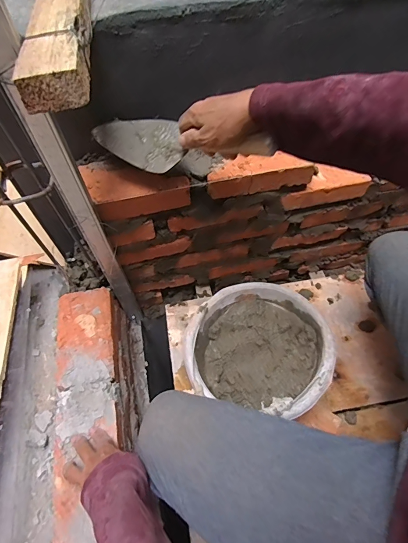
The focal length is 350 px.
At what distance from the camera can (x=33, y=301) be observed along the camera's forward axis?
79.7 centimetres

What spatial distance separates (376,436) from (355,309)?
261 millimetres

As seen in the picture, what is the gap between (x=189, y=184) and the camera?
579mm

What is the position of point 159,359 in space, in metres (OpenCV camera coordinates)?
(-0.130, 0.254, 1.012)

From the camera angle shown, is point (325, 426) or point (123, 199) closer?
point (123, 199)

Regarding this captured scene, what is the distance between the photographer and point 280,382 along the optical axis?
0.612 m

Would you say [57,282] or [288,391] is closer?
[288,391]

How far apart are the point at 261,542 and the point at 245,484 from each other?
0.051 m

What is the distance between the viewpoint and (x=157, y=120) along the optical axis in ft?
1.747

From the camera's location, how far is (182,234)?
68.9 centimetres

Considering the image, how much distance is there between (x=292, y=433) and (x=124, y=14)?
59.0cm

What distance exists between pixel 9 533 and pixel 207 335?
0.434 metres

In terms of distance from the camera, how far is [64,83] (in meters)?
0.311

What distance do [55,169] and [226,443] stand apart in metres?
0.417

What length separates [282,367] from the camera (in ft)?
2.048

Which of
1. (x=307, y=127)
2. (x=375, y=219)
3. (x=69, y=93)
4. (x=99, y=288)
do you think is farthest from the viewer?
(x=375, y=219)

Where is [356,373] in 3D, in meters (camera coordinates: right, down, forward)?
(0.319, 0.211, 0.738)

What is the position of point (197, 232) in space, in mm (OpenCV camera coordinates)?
(-14, -80, 698)

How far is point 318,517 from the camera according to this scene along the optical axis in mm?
374

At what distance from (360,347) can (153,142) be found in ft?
1.986

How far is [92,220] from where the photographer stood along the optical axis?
1.820 ft

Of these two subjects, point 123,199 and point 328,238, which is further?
point 328,238

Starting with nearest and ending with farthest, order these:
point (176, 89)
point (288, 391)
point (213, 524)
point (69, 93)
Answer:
point (69, 93), point (213, 524), point (176, 89), point (288, 391)
